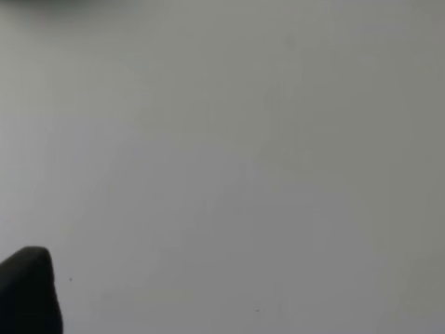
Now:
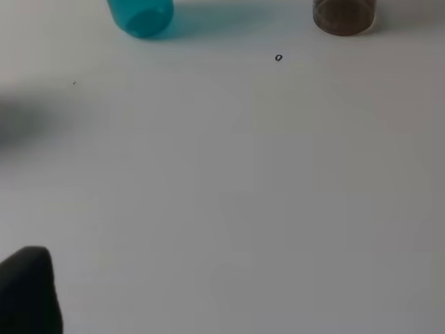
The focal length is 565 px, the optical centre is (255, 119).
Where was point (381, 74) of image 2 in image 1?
out of view
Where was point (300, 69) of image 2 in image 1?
out of view
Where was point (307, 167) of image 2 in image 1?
[352, 102]
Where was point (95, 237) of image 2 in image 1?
[132, 119]
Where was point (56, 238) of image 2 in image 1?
[95, 111]
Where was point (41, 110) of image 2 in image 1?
out of view
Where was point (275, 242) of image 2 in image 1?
[303, 168]
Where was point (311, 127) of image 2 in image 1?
[365, 62]
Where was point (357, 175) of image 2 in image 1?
[400, 122]
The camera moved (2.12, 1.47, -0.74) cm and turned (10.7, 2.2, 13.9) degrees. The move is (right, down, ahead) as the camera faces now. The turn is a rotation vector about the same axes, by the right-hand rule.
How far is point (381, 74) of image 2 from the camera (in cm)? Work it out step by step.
Match in image 1: out of view, so can't triangulate
Depth ≈ 51.3 cm
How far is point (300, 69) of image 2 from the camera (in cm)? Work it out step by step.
Match in image 1: out of view, so can't triangulate
Depth ≈ 52.7 cm
